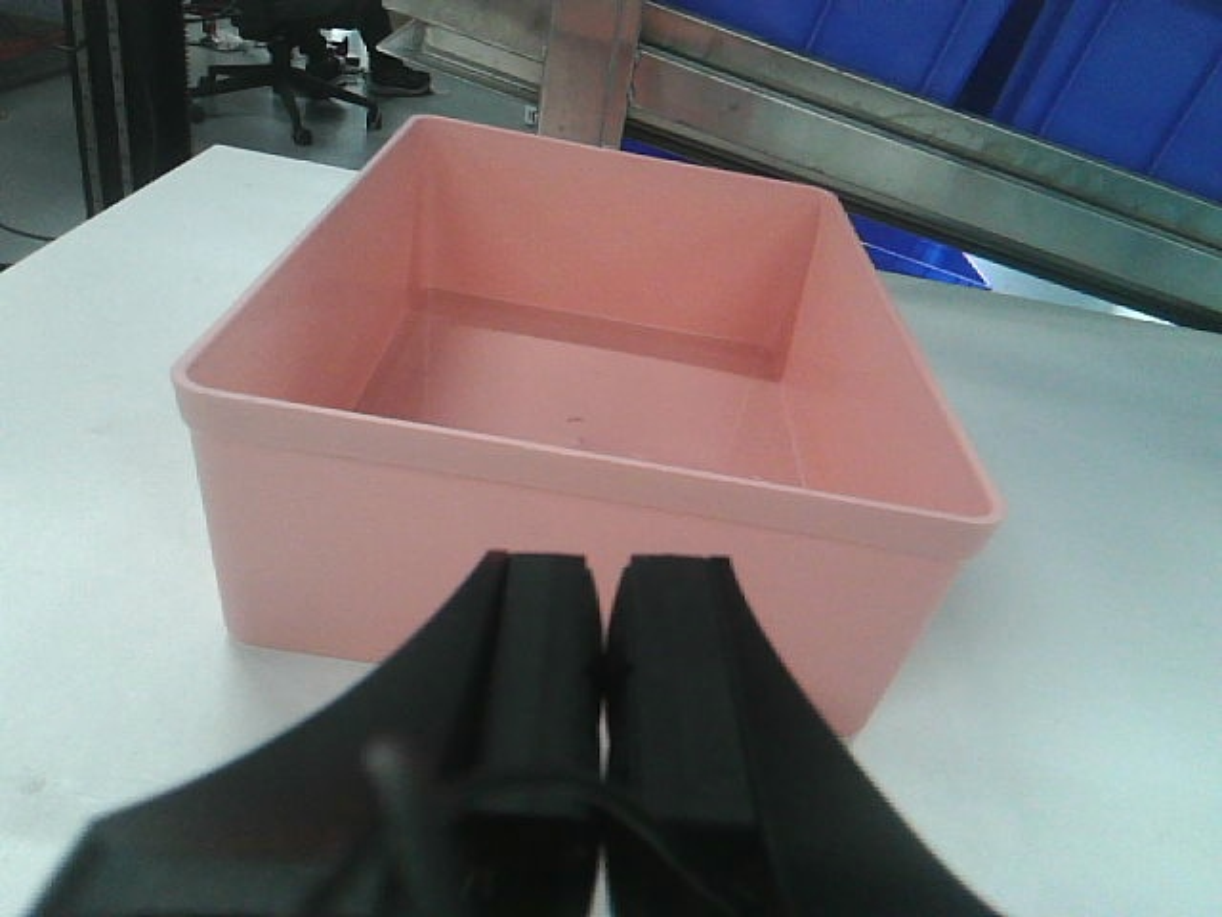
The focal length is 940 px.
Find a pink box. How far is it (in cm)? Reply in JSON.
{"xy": [573, 518], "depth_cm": 26.6}
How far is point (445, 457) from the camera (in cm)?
25.5
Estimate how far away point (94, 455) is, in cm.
38.0
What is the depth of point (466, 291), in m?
0.552
